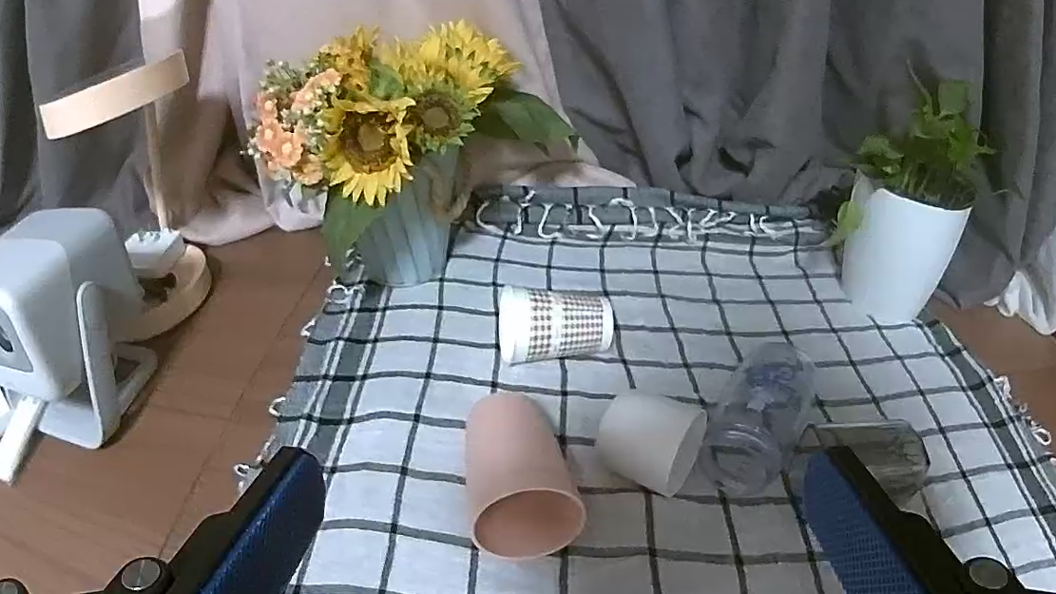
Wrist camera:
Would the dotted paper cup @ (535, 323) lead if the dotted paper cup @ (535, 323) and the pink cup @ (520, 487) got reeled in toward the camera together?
no
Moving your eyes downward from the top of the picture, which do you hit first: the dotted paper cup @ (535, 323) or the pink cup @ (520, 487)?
the dotted paper cup
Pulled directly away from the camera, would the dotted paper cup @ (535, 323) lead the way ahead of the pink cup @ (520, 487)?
yes
